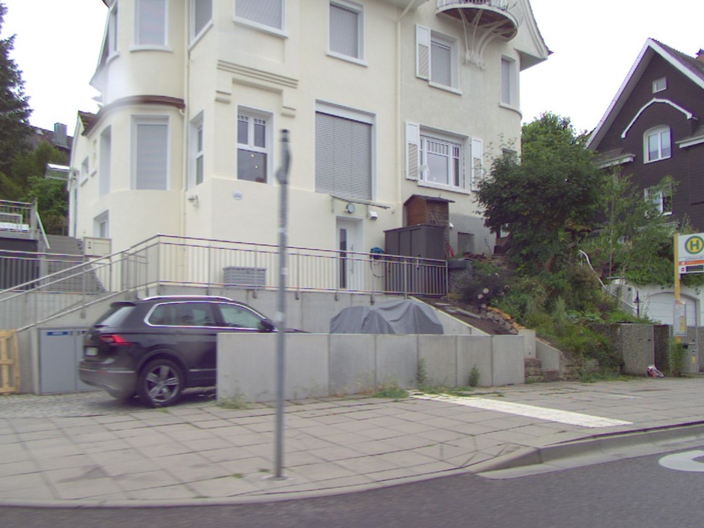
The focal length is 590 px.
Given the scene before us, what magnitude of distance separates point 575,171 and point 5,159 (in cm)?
2950

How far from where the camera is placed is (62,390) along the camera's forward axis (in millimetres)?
10164

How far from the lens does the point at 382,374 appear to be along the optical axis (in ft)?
34.5

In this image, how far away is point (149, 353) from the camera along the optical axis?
8.44 m

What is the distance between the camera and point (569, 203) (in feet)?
54.6

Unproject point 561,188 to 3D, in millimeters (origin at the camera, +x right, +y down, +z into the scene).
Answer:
(5315, -1836, 16168)

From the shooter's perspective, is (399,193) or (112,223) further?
(399,193)

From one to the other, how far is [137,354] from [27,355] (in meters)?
4.37

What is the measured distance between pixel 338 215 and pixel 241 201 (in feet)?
10.7

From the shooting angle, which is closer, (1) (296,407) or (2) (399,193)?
(1) (296,407)

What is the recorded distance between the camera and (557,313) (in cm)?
1506

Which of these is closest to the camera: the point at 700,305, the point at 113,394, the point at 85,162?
the point at 113,394

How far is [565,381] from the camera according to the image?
11886mm

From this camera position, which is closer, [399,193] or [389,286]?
[389,286]

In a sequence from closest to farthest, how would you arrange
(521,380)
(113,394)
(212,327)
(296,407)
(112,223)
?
(296,407) → (212,327) → (113,394) → (521,380) → (112,223)

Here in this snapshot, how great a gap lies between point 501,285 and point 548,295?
63.6 inches

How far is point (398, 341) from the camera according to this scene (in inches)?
426

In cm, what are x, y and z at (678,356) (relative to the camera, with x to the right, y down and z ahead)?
(792, 220, 1545)

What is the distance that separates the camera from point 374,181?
17598 mm

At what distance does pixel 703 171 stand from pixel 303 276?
29.0 m

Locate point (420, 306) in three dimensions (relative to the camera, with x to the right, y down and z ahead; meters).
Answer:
(1.39, 0.87, 12.61)

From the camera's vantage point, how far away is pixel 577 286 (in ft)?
57.0

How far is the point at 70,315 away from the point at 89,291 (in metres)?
2.00
